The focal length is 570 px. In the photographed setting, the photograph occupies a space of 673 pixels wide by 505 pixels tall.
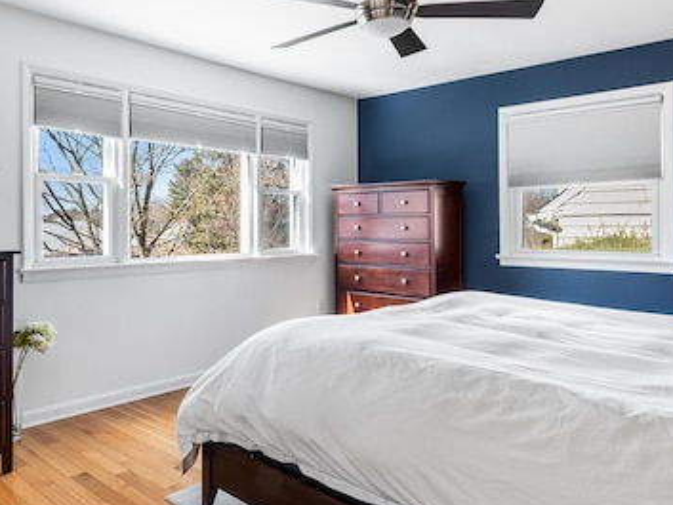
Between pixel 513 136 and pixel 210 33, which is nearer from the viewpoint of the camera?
pixel 210 33

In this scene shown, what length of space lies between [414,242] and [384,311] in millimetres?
1993

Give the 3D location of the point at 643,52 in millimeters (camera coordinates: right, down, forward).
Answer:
(2078, -1400, 4270)

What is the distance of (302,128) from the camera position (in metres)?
5.07

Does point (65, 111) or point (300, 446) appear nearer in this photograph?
point (300, 446)

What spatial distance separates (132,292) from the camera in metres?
3.70

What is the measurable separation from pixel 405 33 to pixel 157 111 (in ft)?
6.21

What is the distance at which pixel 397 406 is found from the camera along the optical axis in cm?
179

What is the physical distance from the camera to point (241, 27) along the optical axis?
3429 millimetres

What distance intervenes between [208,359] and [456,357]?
2.71m

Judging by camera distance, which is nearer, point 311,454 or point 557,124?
point 311,454

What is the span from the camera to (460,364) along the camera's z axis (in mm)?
1845

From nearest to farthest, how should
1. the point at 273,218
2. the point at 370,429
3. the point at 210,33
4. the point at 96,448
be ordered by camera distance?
the point at 370,429, the point at 96,448, the point at 210,33, the point at 273,218

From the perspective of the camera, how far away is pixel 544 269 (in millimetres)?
4750

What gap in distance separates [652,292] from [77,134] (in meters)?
4.05

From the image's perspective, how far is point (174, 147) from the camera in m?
4.11

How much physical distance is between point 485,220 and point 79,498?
374 centimetres

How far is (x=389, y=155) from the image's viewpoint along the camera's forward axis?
5.51 metres

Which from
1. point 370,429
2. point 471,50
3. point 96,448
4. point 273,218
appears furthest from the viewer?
point 273,218

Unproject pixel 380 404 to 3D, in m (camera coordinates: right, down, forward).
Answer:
(0.12, 0.46, 1.82)

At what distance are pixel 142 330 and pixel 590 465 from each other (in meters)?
2.98

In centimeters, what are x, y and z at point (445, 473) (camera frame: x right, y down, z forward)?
(28, 59, 165)

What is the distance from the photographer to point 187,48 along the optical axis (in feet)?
12.5
